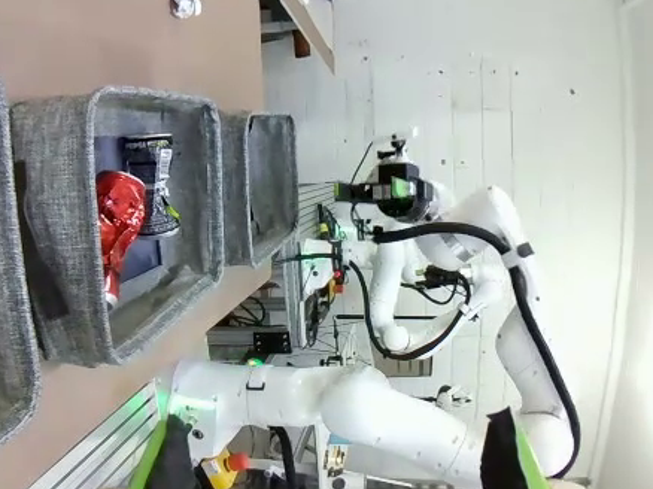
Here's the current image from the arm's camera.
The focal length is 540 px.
proximity winner pixel x=504, y=18 vs the dark printed can @ x=155, y=167 = The dark printed can @ x=155, y=167
the crushed red can @ x=120, y=213/pixel x=367, y=401 farther from lens = Pixel x=367, y=401
depth reading for pixel x=343, y=99 = 3.28 meters
nearer to lens (pixel x=266, y=225 / pixel x=583, y=206) = Pixel x=266, y=225
pixel x=503, y=398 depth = 3.41 meters
